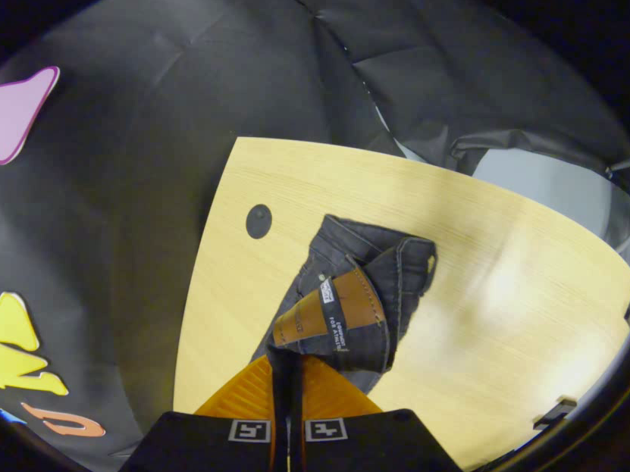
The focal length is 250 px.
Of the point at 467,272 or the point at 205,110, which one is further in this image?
the point at 205,110

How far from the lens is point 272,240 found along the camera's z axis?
354mm

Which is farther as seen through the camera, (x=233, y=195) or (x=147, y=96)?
(x=233, y=195)

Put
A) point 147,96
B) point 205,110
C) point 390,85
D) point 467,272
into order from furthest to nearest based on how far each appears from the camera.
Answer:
point 390,85, point 205,110, point 147,96, point 467,272

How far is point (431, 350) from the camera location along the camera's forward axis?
0.209 m

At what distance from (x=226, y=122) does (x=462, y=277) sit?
1.505 ft

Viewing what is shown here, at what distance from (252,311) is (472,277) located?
1.032 ft

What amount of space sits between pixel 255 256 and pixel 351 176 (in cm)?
19.9

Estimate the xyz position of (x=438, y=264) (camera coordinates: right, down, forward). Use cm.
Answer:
(12.4, 3.0, 22.2)

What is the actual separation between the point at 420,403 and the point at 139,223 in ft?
1.627

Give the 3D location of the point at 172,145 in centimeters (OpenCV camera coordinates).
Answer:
(-23.1, -17.7, 33.5)

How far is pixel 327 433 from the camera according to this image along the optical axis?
52mm

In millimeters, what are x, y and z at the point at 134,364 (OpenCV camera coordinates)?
(-398, 327, 366)

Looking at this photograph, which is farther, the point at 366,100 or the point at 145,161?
the point at 366,100

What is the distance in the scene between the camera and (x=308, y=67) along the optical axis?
389mm

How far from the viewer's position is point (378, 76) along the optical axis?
516 mm

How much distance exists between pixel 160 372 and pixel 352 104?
922mm

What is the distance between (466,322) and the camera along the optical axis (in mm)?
195

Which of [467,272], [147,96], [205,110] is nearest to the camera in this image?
[467,272]

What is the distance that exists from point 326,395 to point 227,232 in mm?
375

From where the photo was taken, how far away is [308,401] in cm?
8.0

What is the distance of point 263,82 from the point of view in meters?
0.373

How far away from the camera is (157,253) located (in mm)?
374
